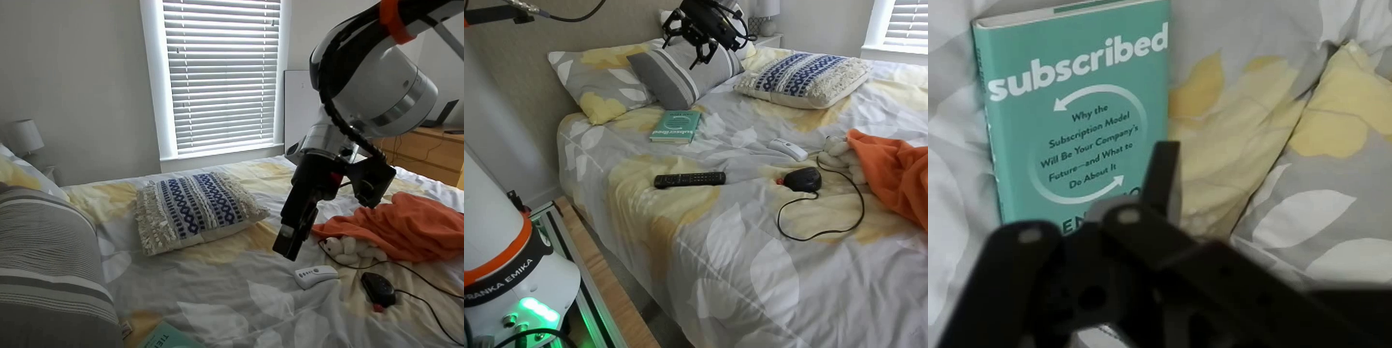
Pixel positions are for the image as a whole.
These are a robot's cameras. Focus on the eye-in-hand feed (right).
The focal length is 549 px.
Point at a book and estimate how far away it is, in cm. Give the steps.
Location: (1077, 110)
Edge pixels: (987, 129), (1168, 102)
Size in pixels = √((1168 − 987)² + (129 − 102)²) = 183 px
Real size ≈ 16.2 cm
Depth = focal length × real size ÷ size in pixels = 549 × 16.2 ÷ 183 = 48.6 cm
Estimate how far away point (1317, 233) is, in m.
0.655
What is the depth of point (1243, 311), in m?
0.081
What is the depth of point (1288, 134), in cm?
68.4
